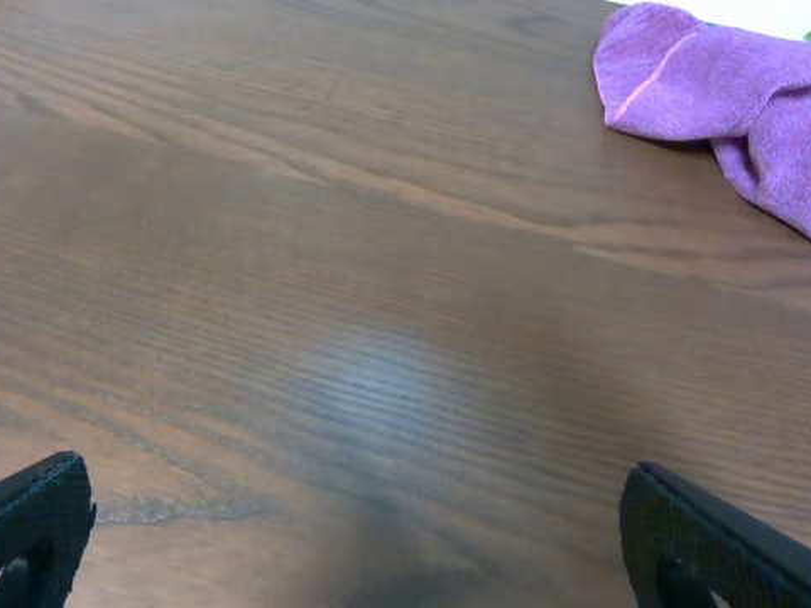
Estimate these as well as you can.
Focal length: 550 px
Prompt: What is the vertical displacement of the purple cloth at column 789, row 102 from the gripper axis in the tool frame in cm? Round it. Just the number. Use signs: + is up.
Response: 5

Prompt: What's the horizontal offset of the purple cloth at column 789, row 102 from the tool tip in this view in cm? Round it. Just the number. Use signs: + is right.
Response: 25

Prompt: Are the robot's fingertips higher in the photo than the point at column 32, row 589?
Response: yes

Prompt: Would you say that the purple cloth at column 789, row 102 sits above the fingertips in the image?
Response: yes

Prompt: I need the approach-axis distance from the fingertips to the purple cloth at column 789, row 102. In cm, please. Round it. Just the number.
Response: 26

